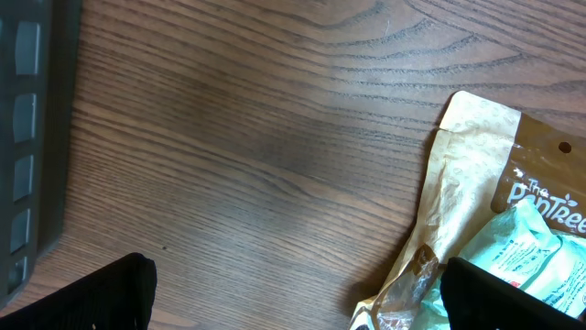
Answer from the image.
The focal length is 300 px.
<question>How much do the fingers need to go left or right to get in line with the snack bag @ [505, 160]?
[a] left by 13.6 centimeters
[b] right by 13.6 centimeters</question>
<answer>[b]</answer>
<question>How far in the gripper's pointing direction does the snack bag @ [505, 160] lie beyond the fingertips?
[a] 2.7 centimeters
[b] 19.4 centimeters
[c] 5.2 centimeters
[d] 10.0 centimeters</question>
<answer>[d]</answer>
